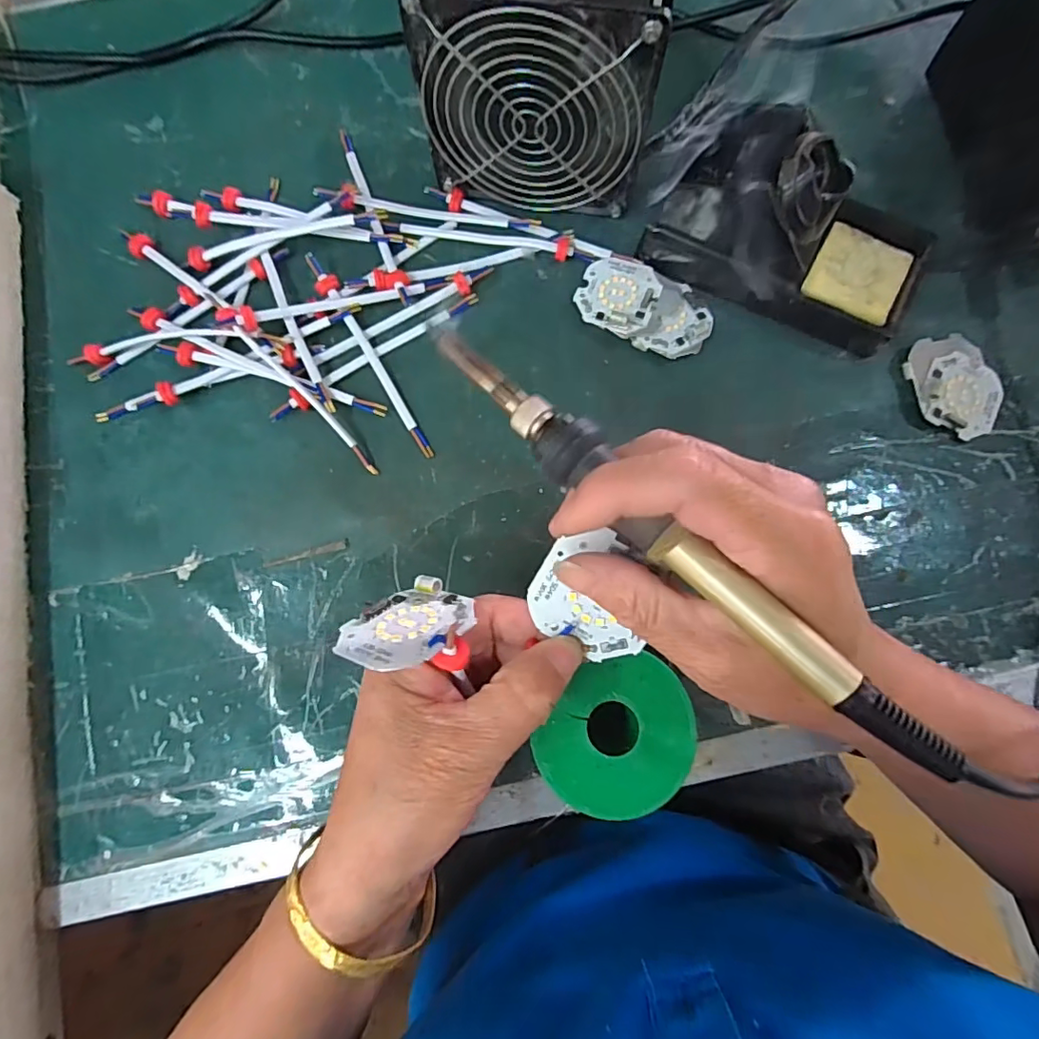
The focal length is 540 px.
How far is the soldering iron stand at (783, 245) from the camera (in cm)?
29.5
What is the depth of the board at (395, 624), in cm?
20.1
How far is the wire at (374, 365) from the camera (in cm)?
32.1
